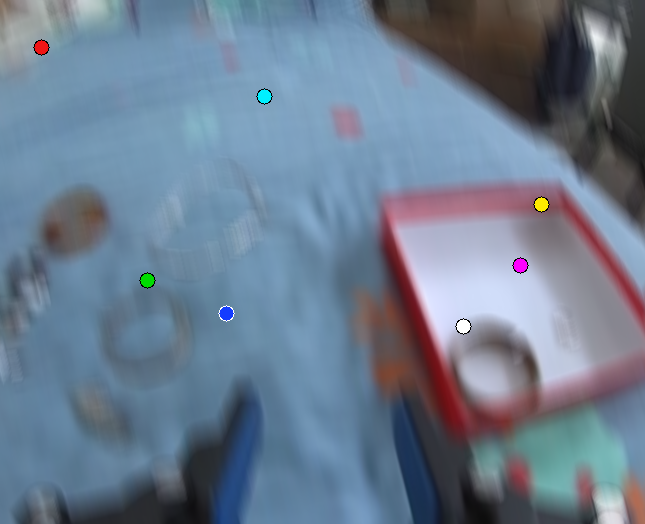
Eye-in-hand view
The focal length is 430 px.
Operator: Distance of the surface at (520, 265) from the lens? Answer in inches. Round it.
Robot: 15 inches
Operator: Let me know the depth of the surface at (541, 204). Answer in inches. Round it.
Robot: 16 inches
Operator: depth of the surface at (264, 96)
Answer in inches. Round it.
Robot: 25 inches
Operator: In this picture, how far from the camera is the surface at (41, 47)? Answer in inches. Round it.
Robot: 40 inches
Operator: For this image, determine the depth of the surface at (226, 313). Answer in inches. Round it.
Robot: 13 inches
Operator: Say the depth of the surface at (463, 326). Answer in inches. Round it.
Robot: 13 inches
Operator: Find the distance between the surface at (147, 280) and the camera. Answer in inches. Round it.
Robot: 14 inches
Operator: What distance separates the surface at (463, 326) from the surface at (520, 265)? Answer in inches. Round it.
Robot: 4 inches
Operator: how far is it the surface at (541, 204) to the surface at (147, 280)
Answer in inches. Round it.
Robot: 15 inches
